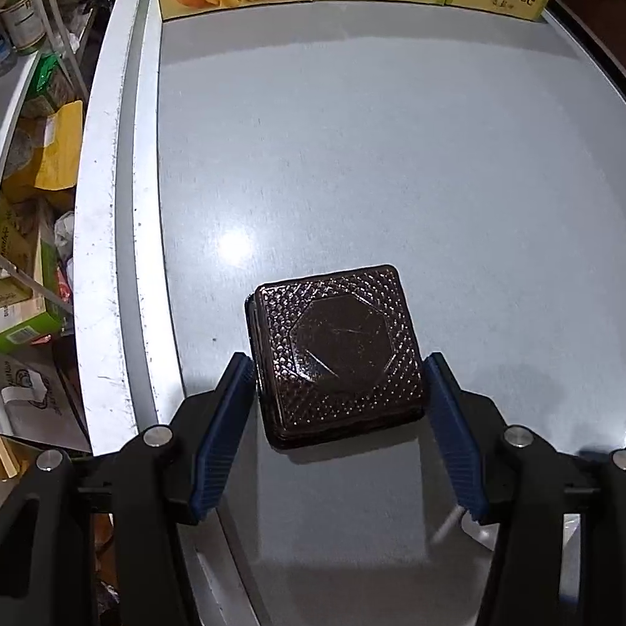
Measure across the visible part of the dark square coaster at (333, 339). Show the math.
Physical size: about 4.6 cm
Opposite edges: (257, 369), (416, 342)
Size in the image = sqrt((416 - 257)^2 + (369 - 342)^2) = 161 px
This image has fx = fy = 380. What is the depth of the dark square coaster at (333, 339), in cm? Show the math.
Distance from the camera = focal length * physical size / size in the image = 380 * 4.6 / 161 = 10.9 cm
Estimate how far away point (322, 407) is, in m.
0.100
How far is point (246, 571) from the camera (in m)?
0.098
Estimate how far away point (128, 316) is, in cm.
11.5
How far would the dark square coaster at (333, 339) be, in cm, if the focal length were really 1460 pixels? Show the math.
Distance from the camera = focal length * physical size / size in the image = 1460 * 4.6 / 161 = 41.7 cm
